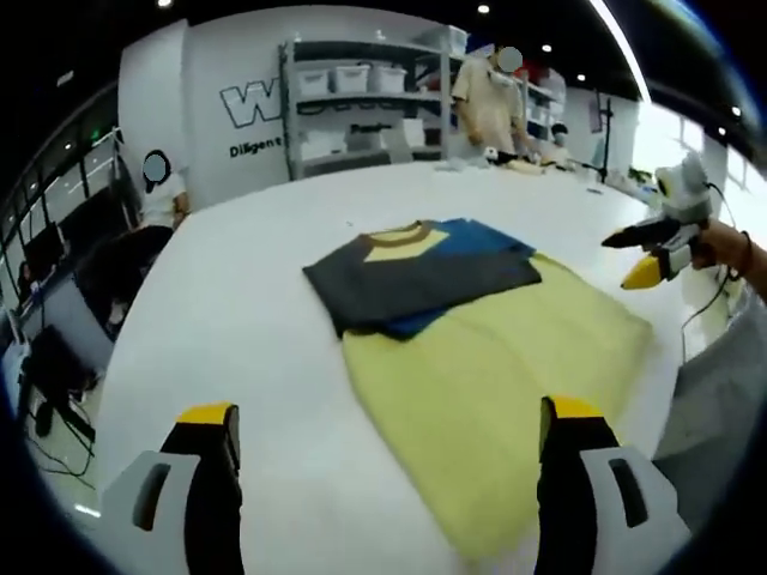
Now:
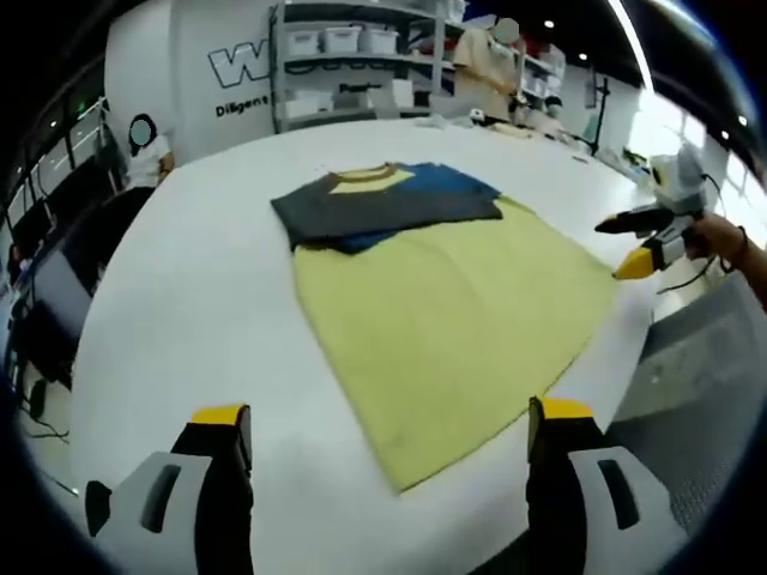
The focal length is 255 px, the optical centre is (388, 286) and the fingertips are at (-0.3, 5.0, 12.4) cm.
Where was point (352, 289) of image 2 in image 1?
[410, 384]
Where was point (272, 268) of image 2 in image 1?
[320, 359]
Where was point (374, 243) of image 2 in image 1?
[423, 327]
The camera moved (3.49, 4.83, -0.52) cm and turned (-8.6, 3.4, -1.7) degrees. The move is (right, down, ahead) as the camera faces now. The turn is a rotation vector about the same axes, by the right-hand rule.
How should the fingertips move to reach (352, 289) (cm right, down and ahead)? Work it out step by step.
Match in image 1: (410, 384)
Lens distortion: too large to triangulate
Depth ≈ 22.2 cm
Right of the camera = (x − centre x) × depth ÷ focal length = (352 − 388) × 22.2 ÷ 255 = -3.1 cm
Down from the camera = (y − centre y) × depth ÷ focal length = (289 − 286) × 22.2 ÷ 255 = 0.3 cm
From the fingertips = (right, down, depth) − fingertips = (-3.1, 0.3, 22.2) − (-0.3, 5.0, 12.4) = (-2.8, -4.7, 9.8) cm
Is that point where the fingertips would close? no
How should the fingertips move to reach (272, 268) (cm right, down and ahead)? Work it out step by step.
Match in image 1: (320, 359)
Lens distortion: too large to triangulate
Depth ≈ 24.0 cm
Right of the camera ≈ -11.8 cm
Down from the camera ≈ -1.8 cm
From the fingertips = (right, down, depth) − fingertips = (-11.8, -1.8, 24.0) − (-0.3, 5.0, 12.4) = (-11.5, -6.8, 11.6) cm
Is that point where the fingertips would close? no
